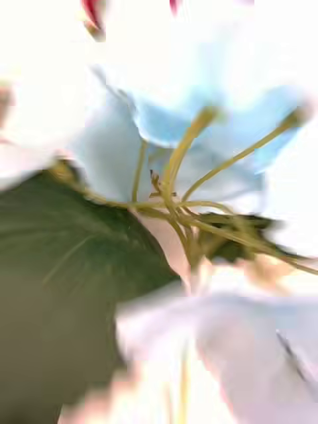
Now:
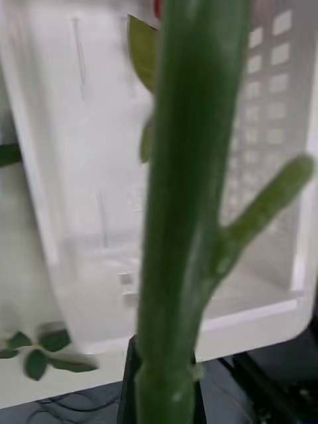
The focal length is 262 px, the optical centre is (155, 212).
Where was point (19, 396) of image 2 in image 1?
out of view
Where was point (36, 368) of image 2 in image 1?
out of view
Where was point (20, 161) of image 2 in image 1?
out of view
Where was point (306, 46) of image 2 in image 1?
out of view
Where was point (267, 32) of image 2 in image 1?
out of view
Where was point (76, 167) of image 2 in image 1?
out of view
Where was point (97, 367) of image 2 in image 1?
out of view
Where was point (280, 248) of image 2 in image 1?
out of view
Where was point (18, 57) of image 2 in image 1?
out of view
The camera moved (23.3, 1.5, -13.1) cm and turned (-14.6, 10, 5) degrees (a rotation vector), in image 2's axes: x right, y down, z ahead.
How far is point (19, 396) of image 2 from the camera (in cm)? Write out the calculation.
Match in image 1: out of view, so can't triangulate
Estimated depth ≈ 38.7 cm
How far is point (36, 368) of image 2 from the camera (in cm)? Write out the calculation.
Match in image 1: out of view, so can't triangulate
Estimated depth ≈ 37.3 cm
